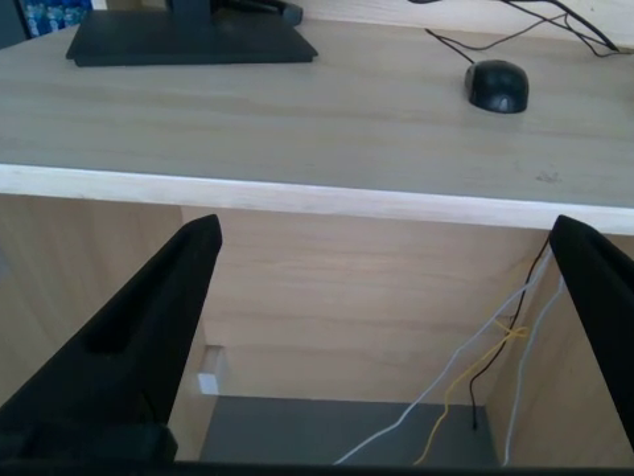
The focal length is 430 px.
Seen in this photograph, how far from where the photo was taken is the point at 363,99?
0.356 m

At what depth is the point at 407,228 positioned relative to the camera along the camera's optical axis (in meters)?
0.799

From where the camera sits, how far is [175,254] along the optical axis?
112mm

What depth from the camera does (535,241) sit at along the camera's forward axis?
2.609 feet

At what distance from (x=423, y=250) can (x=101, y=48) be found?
617mm

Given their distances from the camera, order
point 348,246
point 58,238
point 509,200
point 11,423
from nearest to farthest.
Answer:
point 11,423
point 509,200
point 58,238
point 348,246

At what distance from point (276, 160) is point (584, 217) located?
183 mm

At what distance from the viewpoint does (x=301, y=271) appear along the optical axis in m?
0.881

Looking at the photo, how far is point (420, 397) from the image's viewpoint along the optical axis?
1.113m

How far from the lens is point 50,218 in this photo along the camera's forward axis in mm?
455

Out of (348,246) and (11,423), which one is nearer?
(11,423)

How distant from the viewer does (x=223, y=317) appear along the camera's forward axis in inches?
38.70

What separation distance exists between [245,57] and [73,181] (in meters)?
0.231

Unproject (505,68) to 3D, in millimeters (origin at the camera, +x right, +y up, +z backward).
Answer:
(160, 145, -353)

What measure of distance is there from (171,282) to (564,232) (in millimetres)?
108

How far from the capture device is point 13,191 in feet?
0.820

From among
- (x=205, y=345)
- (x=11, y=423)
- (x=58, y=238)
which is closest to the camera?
(x=11, y=423)

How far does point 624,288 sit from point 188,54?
0.408 metres

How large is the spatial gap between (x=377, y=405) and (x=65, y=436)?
1.141m

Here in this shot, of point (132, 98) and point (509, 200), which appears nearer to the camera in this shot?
point (509, 200)

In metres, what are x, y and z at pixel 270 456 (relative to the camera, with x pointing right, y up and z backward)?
(-0.116, -0.535, -1.044)

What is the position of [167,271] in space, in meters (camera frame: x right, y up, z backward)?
(-0.036, -0.008, -0.106)

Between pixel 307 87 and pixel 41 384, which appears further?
pixel 307 87
